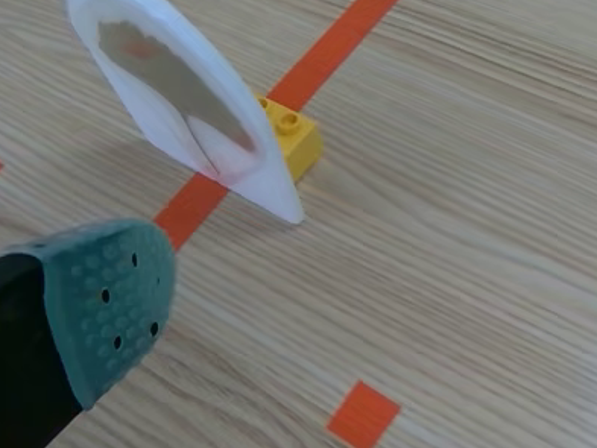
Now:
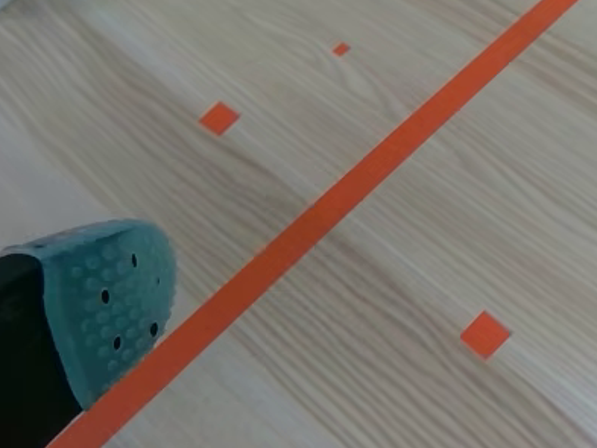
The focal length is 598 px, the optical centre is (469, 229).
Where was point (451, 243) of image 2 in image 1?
[304, 291]
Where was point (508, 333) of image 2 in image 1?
[396, 408]
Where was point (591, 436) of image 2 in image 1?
out of view
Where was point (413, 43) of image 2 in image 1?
[236, 34]
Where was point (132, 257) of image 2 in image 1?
on the gripper
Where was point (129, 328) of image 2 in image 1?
on the gripper
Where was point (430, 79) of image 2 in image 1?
[261, 76]
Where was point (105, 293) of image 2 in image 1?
on the gripper
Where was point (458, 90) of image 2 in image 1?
[298, 84]
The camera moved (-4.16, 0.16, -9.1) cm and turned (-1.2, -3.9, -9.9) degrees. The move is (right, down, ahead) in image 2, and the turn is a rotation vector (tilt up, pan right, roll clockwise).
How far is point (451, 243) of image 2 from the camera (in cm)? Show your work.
Same point in image 1: (304, 291)
Lens distortion: small
Corrected for the turn = (304, 291) rotated by (1.2, 3.9, 9.9) degrees = (340, 252)
Disparity in x = 340 - 451 = -111 px
Pixels from centre = 340 - 469 = -129 px
Depth = (focal length · move right - pixels from centre · move ahead) / disparity = (598 · (-4.16) - (-129) · (-9.1)) / (-111) = (-2487.68 - 1173.9) / (-111) = -3661.58 / (-111) = 33.0 cm
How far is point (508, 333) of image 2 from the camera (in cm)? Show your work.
Same point in image 1: (396, 408)
Lens distortion: small
Corrected for the turn = (396, 408) rotated by (1.2, 3.9, 9.9) degrees = (409, 382)
Disparity in x = 409 - 508 = -99 px
Pixels from centre = 409 - 469 = -60 px
Depth = (focal length · move right - pixels from centre · move ahead) / disparity = (598 · (-4.16) - (-60) · (-9.1)) / (-99) = (-2487.68 - 546) / (-99) = -3033.68 / (-99) = 30.6 cm
